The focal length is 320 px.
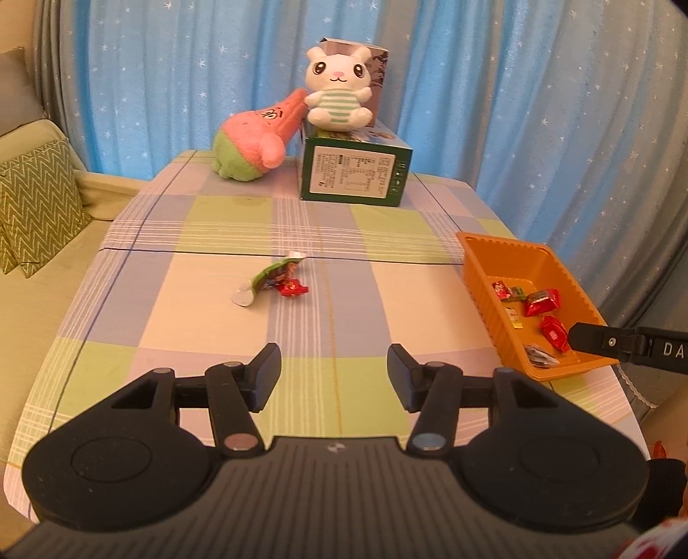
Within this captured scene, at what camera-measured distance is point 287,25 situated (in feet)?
2.337

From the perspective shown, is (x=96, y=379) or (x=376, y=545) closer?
(x=376, y=545)

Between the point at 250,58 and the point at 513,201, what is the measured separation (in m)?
0.932

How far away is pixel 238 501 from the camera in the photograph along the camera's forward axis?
43mm

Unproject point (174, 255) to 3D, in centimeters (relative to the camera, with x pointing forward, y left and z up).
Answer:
(43.5, 23.8, 2.5)

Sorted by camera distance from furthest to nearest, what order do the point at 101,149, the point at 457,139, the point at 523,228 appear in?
1. the point at 101,149
2. the point at 523,228
3. the point at 457,139

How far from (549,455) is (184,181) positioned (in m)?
0.712

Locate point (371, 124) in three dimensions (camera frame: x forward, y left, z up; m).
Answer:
(0.662, -0.081, 0.329)

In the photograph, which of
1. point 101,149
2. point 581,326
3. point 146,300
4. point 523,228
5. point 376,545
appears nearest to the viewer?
point 376,545

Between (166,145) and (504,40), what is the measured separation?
1167 mm

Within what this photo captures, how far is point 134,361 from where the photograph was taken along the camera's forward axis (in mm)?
294

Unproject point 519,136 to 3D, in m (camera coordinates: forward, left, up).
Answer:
(0.817, -0.572, 0.420)

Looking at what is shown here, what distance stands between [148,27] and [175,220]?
855 mm

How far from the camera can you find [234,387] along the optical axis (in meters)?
0.084

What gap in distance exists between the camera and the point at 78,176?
3.083ft

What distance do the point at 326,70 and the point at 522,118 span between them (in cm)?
64.4

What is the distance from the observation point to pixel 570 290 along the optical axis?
17.10 inches

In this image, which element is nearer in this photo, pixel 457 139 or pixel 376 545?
pixel 376 545

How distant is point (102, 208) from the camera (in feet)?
3.282

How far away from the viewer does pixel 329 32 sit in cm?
70.9

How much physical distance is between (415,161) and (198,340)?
0.842 m

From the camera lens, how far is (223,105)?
0.848m

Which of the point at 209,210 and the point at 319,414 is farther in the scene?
the point at 209,210
